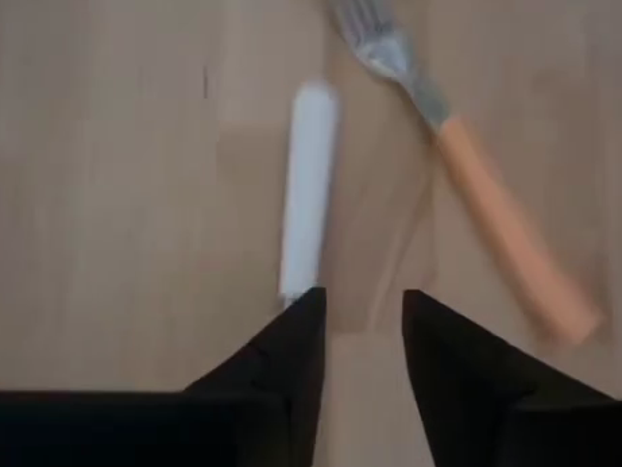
Q: Camera distance of the orange-handled fork near <490, 222>? Give it in meters.
A: I'd say 0.191 meters.
Q: Give me the depth of the spot at pixel <607, 244>. Give it in meters.
A: Maybe 0.206 meters.
Q: What's the depth of the spot at pixel <610, 197> in this frame? Give it in meters.
A: 0.210 meters or so.
Q: Depth estimate for the spot at pixel <369, 324>, please. Give it in meters.
A: Roughly 0.175 meters from the viewpoint.
